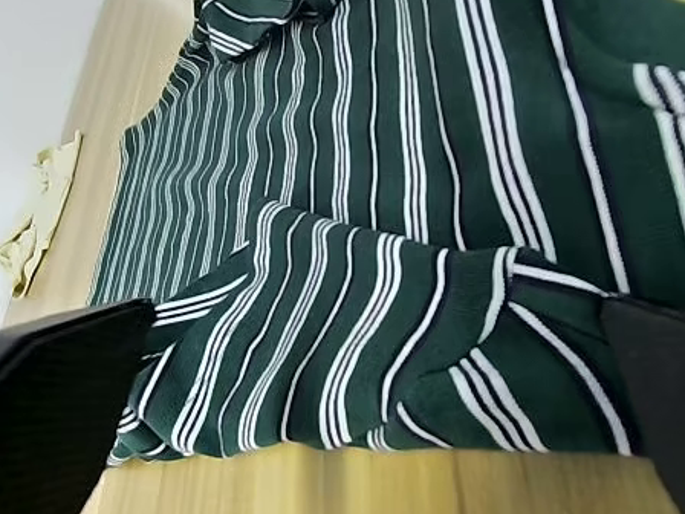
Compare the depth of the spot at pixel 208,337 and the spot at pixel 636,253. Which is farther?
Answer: spot at pixel 208,337
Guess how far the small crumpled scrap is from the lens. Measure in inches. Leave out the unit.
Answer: 25.8
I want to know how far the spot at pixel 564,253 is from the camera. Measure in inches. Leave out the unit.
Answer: 4.4
